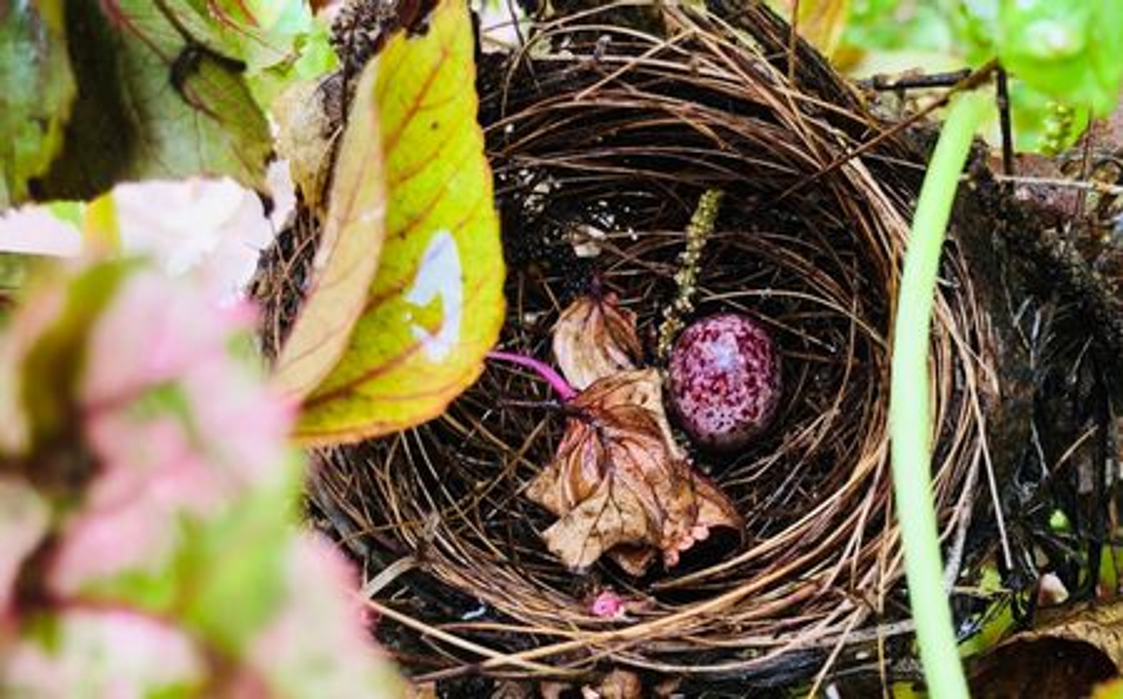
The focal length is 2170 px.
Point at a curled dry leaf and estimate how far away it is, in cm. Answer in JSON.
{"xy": [625, 480], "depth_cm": 34.2}
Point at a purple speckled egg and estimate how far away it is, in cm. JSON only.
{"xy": [724, 380], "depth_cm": 35.6}
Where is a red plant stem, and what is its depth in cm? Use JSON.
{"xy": [540, 370], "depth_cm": 36.0}
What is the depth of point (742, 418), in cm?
35.6
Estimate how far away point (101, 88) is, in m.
0.26
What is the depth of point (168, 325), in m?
0.17
